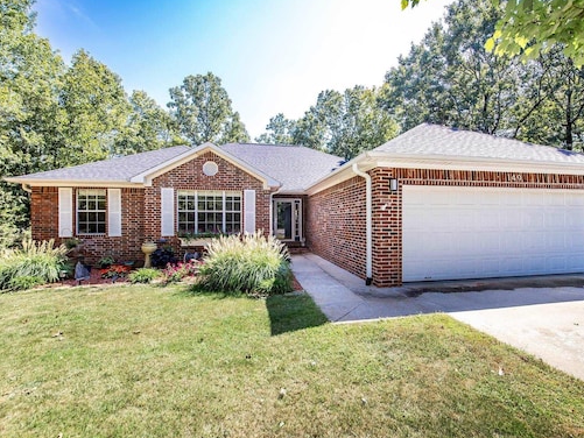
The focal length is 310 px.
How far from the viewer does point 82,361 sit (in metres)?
3.83

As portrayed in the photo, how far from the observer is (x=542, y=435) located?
221cm

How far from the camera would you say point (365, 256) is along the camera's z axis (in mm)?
7267

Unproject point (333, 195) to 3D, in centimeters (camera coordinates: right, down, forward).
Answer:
(142, -78, 1012)

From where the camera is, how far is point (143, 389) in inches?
124

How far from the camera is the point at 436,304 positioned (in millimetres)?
5478

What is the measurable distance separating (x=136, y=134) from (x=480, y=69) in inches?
1019

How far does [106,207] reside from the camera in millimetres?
11156

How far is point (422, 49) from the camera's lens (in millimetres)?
19448

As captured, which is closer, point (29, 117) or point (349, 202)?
point (349, 202)

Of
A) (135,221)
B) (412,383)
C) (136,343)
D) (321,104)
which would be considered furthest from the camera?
(321,104)

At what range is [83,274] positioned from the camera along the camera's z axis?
8938 mm

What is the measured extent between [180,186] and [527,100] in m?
19.8

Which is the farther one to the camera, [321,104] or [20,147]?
[321,104]

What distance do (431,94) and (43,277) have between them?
21.1 metres

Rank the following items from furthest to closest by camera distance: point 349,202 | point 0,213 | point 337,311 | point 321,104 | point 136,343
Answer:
point 321,104 > point 0,213 > point 349,202 > point 337,311 > point 136,343

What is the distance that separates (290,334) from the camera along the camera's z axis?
14.2ft

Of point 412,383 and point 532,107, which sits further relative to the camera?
point 532,107

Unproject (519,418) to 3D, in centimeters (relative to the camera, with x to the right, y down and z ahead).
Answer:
(185, 162, 240)

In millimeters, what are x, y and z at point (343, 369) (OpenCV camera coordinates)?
(566, 1626, 3319)

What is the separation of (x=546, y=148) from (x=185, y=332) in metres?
10.5

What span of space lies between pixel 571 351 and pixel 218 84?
33818 millimetres

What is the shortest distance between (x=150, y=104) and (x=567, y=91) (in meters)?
31.6
